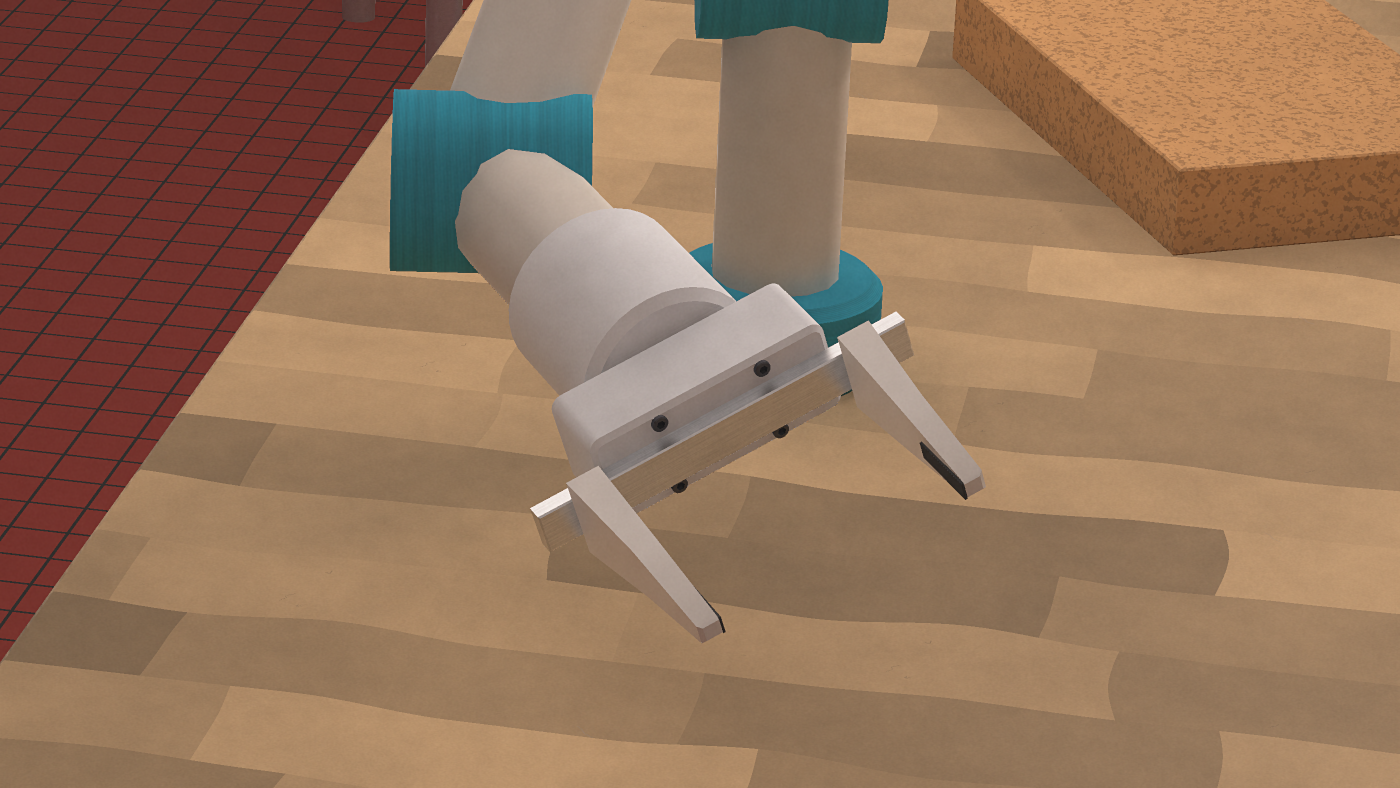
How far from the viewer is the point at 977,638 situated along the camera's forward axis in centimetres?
141.2

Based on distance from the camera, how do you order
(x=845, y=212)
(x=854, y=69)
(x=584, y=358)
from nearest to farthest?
(x=584, y=358), (x=845, y=212), (x=854, y=69)

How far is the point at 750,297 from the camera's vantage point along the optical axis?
134.4cm

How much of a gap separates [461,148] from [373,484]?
135 mm

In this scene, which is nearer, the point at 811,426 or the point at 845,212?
the point at 811,426

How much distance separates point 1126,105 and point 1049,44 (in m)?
0.071

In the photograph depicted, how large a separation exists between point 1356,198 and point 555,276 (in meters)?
0.466

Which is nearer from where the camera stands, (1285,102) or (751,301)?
(751,301)

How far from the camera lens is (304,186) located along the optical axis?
11.695ft

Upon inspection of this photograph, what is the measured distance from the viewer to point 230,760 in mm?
1321

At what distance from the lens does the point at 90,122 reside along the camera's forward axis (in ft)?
12.052

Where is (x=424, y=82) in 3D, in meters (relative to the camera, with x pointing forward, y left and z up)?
(1.848, 0.110, 0.124)

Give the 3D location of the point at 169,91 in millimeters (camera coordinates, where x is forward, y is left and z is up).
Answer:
(3747, 428, 244)

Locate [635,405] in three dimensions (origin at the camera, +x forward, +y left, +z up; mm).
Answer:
(1319, 18, -3)

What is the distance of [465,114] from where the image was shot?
1.424 meters

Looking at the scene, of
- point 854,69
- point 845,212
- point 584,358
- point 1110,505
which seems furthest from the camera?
point 854,69

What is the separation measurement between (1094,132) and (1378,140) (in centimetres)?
10.9

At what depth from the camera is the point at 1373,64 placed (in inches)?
71.34

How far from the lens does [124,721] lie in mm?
1340

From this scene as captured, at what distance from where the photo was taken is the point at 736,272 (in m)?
1.566

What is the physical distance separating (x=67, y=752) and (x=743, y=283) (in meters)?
0.343

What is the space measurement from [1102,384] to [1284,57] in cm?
26.9
